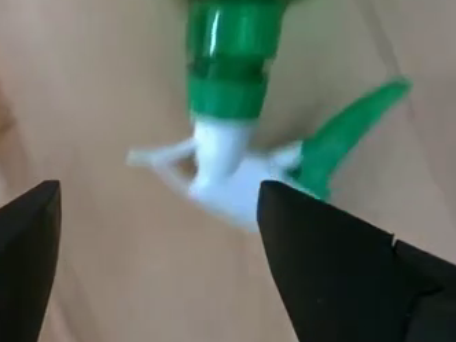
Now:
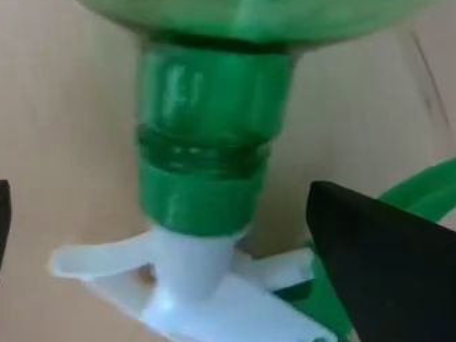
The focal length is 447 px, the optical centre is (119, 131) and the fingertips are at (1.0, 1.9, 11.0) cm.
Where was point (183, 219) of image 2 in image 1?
[218, 108]
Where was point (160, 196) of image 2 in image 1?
[200, 97]
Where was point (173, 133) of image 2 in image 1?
[209, 56]
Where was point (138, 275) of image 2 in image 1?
[185, 166]
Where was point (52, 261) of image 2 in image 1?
[128, 157]
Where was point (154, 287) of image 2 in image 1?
[197, 173]
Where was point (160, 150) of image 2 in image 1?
[201, 68]
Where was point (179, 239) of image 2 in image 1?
[216, 123]
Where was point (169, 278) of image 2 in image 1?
[206, 159]
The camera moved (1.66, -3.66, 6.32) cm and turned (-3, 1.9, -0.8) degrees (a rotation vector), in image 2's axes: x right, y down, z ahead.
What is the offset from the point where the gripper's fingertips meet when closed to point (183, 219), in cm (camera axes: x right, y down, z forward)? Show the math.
In image 1: (218, 108)
Lens distortion: small
Corrected for the turn = (218, 108) rotated by (3, -1.9, 0.8) degrees = (203, 86)
Shift in y = 86 − 219 = -133 px
Pixels from centre = 86 − 131 = -45 px
Depth = (focal length × move down − pixels from centre × move ahead) ÷ shift = (447 × (-3.66) − (-45) × 6.32) ÷ (-133) = (-1636.02 − (-284.4)) ÷ (-133) = -1351.62 ÷ (-133) = 10.2 cm
Right of the camera = (x − centre x) × depth ÷ focal length = (183 − 119) × 10.2 ÷ 447 = 1.5 cm
Down from the camera = (y − centre y) × depth ÷ focal length = (219 − 131) × 10.2 ÷ 447 = 2.0 cm
Offset = (right, down, depth) − fingertips = (1.5, 2.0, 10.2) − (1.0, 1.9, 11.0) = (0.5, 0.1, -0.8) cm
Between the fingers? yes
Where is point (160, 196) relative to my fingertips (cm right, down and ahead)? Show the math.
In image 1: (200, 97)
Lens distortion: small
Corrected for the turn = (200, 97) rotated by (3, -1.9, 0.8) degrees = (186, 75)
Shift in y = 75 − 196 = -121 px
Pixels from centre = 75 − 131 = -56 px
Depth = (focal length × move down − pixels from centre × move ahead) ÷ shift = (447 × (-3.66) − (-56) × 6.32) ÷ (-121) = (-1636.02 − (-353.92)) ÷ (-121) = -1282.1 ÷ (-121) = 10.6 cm
Right of the camera = (x − centre x) × depth ÷ focal length = (160 − 119) × 10.6 ÷ 447 = 1.0 cm
Down from the camera = (y − centre y) × depth ÷ focal length = (196 − 131) × 10.6 ÷ 447 = 1.5 cm
Offset = (right, down, depth) − fingertips = (1.0, 1.5, 10.6) − (1.0, 1.9, 11.0) = (0.0, -0.4, -0.4) cm
Between the fingers? yes
